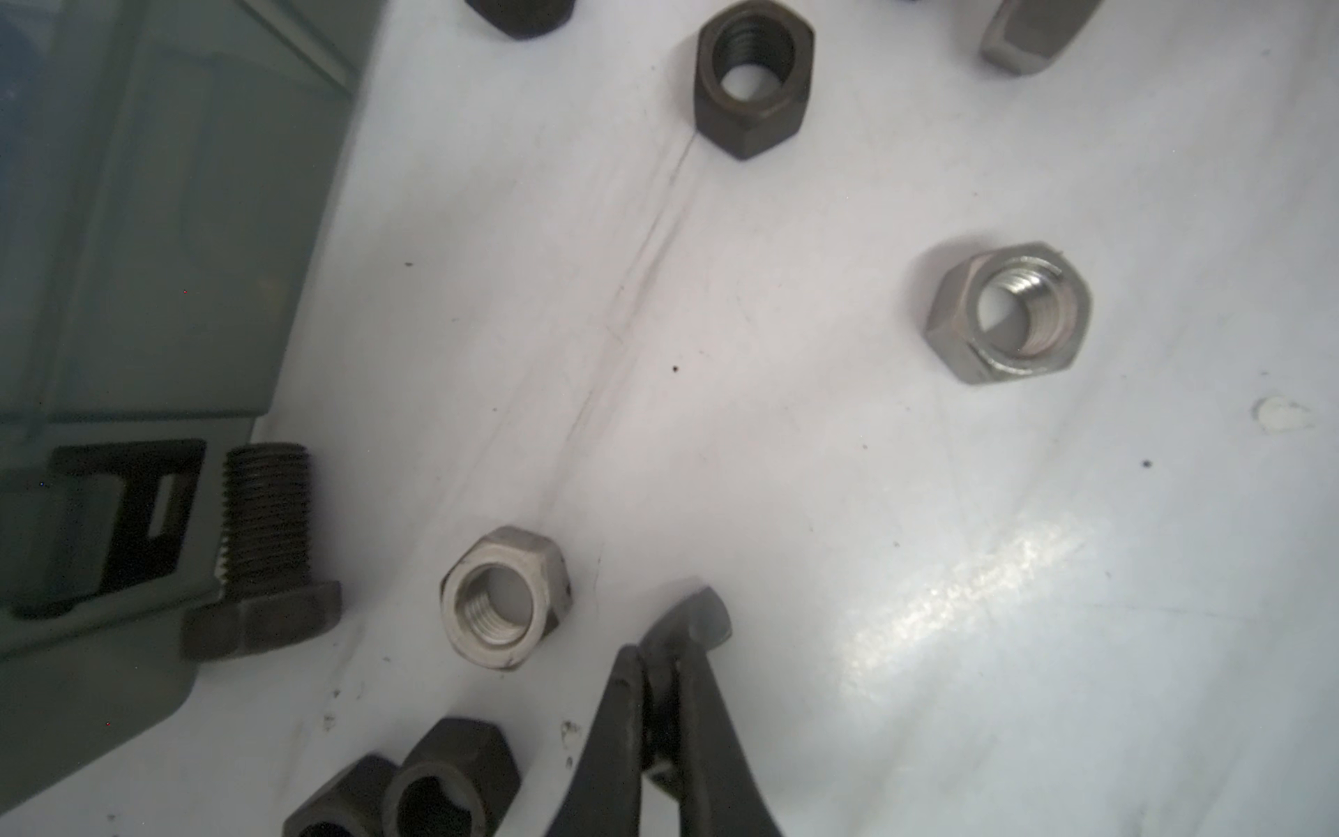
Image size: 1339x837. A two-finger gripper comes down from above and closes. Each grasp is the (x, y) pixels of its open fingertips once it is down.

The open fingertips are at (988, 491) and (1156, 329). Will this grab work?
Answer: No

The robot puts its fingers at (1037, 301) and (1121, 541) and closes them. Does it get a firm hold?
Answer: No

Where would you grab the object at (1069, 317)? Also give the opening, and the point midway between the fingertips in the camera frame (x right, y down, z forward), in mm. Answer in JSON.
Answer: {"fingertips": [[953, 206], [1036, 437]], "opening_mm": 47, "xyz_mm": [68, -16, 97]}

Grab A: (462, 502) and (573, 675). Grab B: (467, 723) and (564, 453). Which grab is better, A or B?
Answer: A

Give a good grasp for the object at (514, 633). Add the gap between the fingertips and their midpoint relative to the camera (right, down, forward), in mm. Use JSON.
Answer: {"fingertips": [[455, 497], [580, 680]], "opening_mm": 47, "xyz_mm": [-33, 38, 105]}

